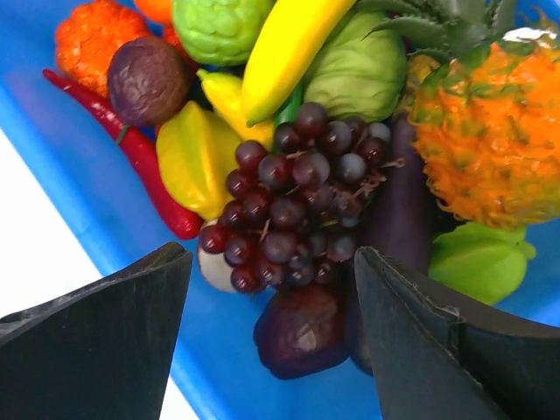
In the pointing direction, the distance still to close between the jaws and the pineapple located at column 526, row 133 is 5 centimetres.
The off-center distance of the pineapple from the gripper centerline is 12 centimetres right.
